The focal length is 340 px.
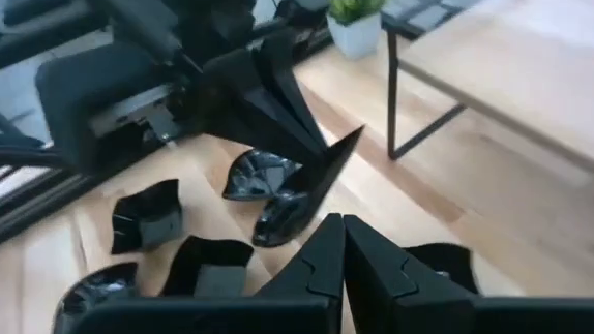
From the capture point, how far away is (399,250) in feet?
0.253

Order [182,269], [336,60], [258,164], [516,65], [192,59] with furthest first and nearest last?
[336,60] > [258,164] > [182,269] > [516,65] > [192,59]

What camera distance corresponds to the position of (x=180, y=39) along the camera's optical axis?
171 millimetres

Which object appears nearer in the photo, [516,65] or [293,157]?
[293,157]

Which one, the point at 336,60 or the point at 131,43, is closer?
the point at 131,43

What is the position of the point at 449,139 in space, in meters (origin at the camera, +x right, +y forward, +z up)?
(0.191, 0.411, 0.035)

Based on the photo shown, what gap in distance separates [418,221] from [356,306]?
29.5cm

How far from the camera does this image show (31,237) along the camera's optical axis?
483 mm

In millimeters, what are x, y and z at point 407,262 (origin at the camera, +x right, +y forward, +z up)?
(24, 71, -20)

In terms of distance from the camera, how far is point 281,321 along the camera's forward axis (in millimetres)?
35

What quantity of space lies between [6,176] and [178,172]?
29.7 centimetres

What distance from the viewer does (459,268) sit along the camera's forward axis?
0.289m

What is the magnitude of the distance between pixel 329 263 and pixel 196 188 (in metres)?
0.418

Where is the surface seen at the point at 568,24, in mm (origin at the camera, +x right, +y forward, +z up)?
(229, 272, 120)

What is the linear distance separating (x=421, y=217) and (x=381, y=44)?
33.3 cm

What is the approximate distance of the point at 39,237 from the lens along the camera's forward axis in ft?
1.571

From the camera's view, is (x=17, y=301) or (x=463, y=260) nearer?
(x=463, y=260)

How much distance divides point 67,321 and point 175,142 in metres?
0.272

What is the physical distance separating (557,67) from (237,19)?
23.9cm

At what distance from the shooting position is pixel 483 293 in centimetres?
29.7

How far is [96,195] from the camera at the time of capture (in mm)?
503

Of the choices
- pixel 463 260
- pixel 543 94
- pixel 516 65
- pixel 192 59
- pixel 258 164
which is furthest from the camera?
pixel 258 164

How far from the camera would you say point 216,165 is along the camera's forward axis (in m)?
0.481
